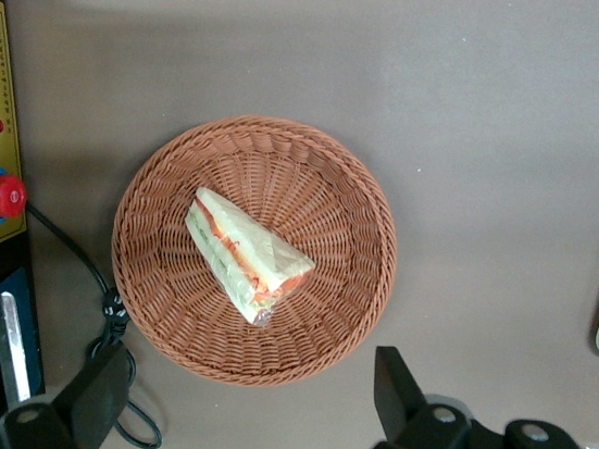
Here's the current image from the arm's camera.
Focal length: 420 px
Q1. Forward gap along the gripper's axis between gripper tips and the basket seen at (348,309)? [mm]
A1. 298 mm

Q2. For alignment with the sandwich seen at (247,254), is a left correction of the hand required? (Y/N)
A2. Y

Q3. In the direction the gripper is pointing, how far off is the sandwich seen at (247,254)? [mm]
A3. 220 mm

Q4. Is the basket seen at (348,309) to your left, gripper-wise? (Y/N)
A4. N

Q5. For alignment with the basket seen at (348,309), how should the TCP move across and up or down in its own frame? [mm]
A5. 84 mm right and 102 mm down

